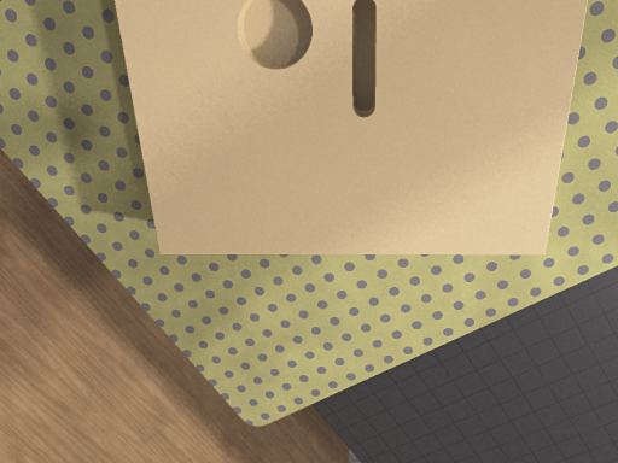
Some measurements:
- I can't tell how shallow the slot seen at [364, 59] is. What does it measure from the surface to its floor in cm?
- 1.6 cm
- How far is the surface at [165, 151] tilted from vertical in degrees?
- 90°
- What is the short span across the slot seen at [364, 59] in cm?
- 1.0 cm
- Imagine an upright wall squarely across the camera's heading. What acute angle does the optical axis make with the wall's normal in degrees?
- 65°
